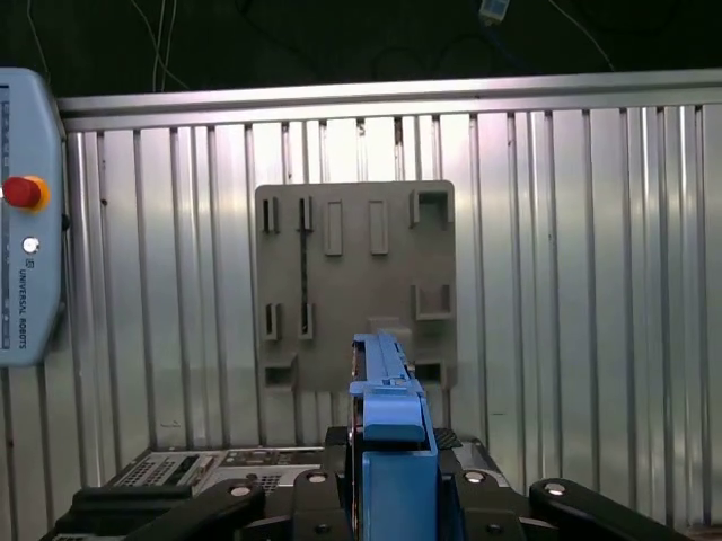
Question: what is distance between the spot at pixel [63, 142] and the spot at pixel [335, 135]
I need it in millimeters.
Answer: The direct distance between the spot at pixel [63, 142] and the spot at pixel [335, 135] works out to 280 mm.

Question: Tell me the distance between the camera and the spot at pixel [486, 519]. I need it in millimeters.
Answer: The spot at pixel [486, 519] appears at a camera distance of 96 mm.

Question: Check whether the distance from the camera to the spot at pixel [449, 156] is below 400 mm.
Answer: no

Question: At what distance from the camera does the spot at pixel [63, 142] appear? I need it in millimeters.
Answer: The spot at pixel [63, 142] is at a depth of 455 mm.

Question: Can you measure the spot at pixel [486, 519] to the spot at pixel [614, 269]? I need it in millimeters.
Answer: A straight line from the spot at pixel [486, 519] to the spot at pixel [614, 269] would be 452 mm long.

